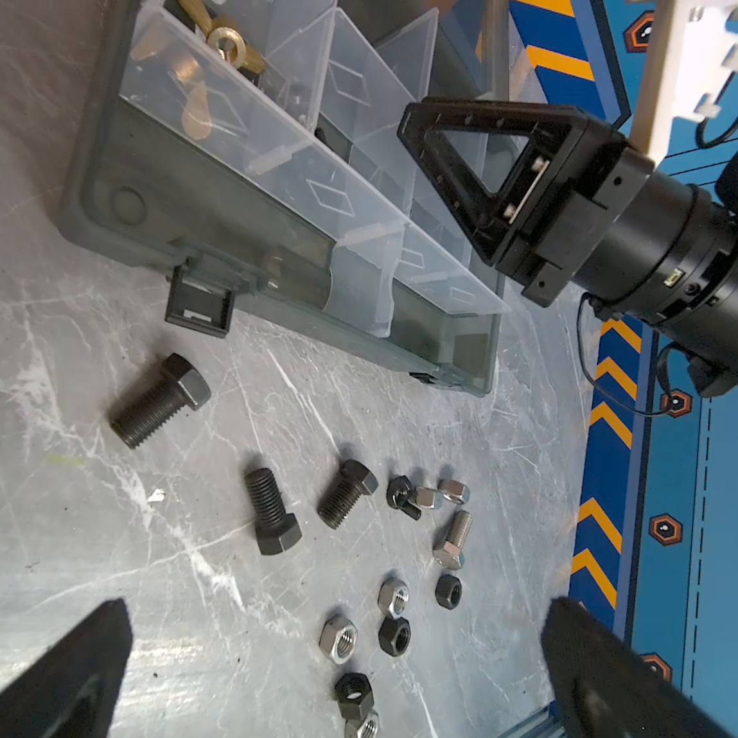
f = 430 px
**Question:** If the gripper had to move its fingertip point to the black nut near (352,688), what x, y, z displacement in inches along the camera axes (x forward, y right, z down) would that be?
**Answer:** (8.1, 0.4, 5.9)

